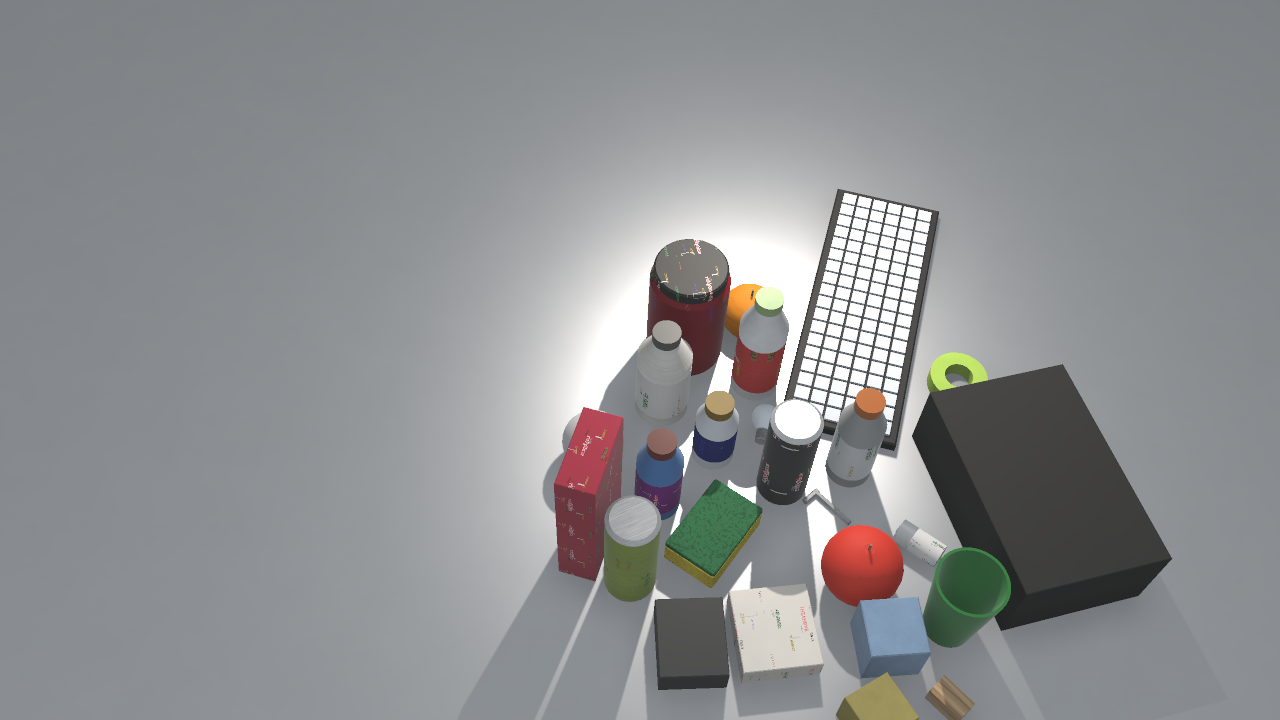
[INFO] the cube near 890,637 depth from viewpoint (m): 1.134
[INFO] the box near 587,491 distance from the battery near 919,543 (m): 0.376
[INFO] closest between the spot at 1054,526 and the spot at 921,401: spot at 1054,526
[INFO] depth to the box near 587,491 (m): 1.070
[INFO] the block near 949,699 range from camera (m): 1.139
